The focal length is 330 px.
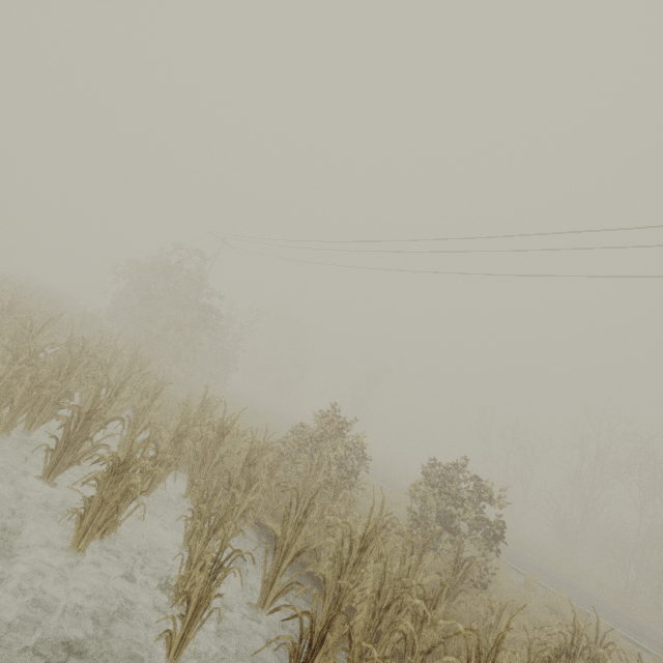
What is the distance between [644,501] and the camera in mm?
21547

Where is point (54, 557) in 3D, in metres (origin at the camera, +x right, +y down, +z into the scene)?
(-3.25, 2.66, 3.89)

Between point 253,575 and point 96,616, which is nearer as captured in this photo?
point 96,616

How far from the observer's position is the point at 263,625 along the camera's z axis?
4336 millimetres

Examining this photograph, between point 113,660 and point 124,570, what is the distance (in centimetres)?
129

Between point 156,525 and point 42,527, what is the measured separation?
1.59 meters

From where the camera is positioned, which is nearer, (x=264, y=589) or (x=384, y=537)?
(x=264, y=589)

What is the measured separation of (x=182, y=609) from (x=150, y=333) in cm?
1824

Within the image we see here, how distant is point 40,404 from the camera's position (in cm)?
630

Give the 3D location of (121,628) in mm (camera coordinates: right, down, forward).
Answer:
(-2158, 3053, 3410)

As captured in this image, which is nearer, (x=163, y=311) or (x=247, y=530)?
(x=247, y=530)

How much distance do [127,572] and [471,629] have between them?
4044 millimetres

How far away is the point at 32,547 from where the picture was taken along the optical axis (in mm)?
3893

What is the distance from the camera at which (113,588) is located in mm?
3842

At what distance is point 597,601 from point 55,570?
19939 millimetres

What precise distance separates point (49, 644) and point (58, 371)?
16.8ft

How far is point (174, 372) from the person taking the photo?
74.4 ft

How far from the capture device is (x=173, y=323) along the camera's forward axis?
18.7 meters

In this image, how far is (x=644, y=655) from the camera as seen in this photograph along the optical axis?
10516 millimetres

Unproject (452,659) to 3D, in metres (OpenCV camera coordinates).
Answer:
(1.02, 2.78, 2.81)

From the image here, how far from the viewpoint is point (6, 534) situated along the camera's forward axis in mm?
3910

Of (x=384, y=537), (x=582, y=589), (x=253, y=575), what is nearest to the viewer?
(x=253, y=575)

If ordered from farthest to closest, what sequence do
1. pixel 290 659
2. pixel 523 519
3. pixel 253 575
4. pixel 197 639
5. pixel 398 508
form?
1. pixel 523 519
2. pixel 398 508
3. pixel 253 575
4. pixel 197 639
5. pixel 290 659
